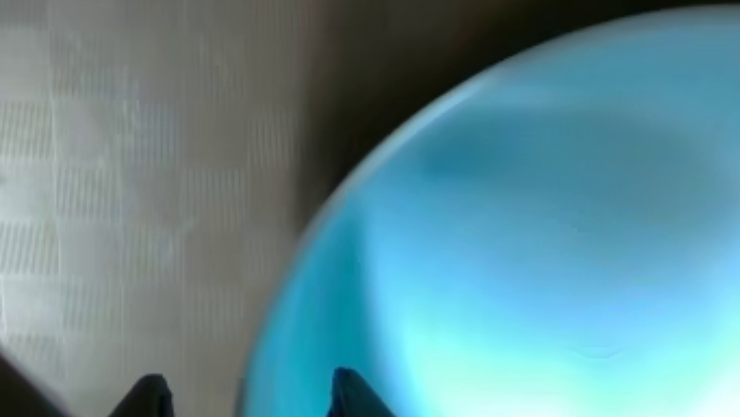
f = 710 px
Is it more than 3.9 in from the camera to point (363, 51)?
Yes

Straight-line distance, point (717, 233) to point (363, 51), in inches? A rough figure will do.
Roughly 3 in in a straight line.

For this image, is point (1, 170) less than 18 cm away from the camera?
Yes

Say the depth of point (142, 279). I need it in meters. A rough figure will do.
That's 0.14 m.

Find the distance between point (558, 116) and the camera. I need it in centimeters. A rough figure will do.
About 13 cm.

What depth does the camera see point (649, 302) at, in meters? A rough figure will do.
Looks like 0.15 m.

